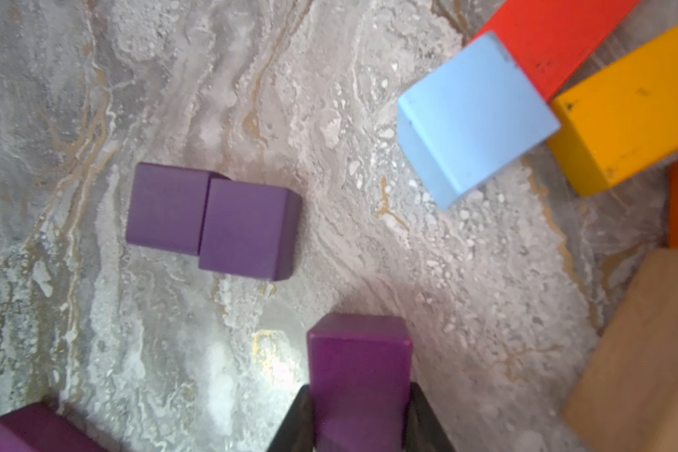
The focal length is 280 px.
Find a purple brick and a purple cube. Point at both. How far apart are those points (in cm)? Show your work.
Purple brick: pixel (169, 189), depth ~ 10.0 cm
Purple cube: pixel (359, 347), depth ~ 7.7 cm
Offset across the image ~ 8.1 cm
Depth offset = 10.0 - 7.7 = 2.3 cm
Distance = sqrt(offset across the image**2 + depth offset**2) = sqrt(8.1**2 + 2.3**2) = 8.4 cm
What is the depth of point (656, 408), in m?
0.07
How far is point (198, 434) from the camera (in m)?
0.11
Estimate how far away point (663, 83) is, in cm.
7.8
